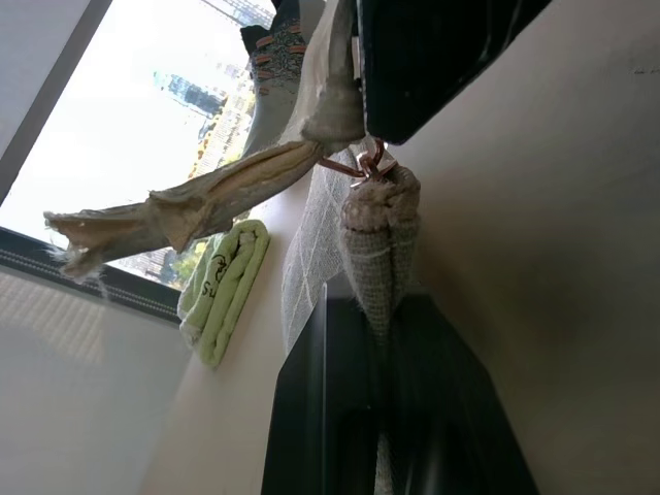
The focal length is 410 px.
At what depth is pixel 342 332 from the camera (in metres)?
0.067

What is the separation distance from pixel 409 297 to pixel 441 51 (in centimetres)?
4.1

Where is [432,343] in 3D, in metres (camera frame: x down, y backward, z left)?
(0.015, -0.066, -0.017)

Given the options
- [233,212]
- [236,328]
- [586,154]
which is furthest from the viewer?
[236,328]

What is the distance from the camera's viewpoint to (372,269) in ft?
0.226

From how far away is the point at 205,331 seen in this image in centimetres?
39.1

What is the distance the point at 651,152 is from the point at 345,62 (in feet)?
0.248

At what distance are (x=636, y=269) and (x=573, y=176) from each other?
3.4 cm

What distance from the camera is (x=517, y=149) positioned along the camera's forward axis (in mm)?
132

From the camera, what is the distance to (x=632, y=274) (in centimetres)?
8.4

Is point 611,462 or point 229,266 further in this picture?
point 229,266

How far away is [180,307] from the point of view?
42.5 cm

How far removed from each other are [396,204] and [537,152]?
3.16 inches

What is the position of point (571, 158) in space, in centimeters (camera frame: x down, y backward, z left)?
(-2.6, -11.1, -6.7)

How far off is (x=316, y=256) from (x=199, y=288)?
28.3 cm

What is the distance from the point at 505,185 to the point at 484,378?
85mm

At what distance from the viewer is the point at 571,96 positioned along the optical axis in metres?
0.121

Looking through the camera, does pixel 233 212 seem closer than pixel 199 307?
Yes

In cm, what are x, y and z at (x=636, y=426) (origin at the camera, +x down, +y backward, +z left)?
(3.1, -7.2, -5.5)

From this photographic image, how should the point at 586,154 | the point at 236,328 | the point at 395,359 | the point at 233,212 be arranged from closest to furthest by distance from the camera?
the point at 395,359 < the point at 233,212 < the point at 586,154 < the point at 236,328

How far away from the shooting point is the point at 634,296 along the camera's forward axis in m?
0.081

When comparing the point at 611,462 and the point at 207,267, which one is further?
the point at 207,267

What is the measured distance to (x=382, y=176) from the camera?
0.072 meters
